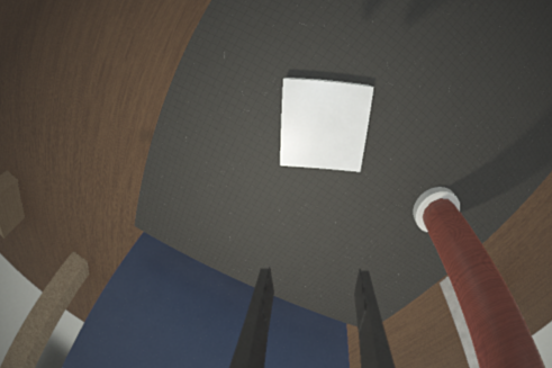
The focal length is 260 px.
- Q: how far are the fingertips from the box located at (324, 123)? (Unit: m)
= 0.275
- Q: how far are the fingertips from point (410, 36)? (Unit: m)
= 0.357
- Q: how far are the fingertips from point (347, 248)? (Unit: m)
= 0.398
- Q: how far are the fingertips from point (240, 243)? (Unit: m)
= 0.418
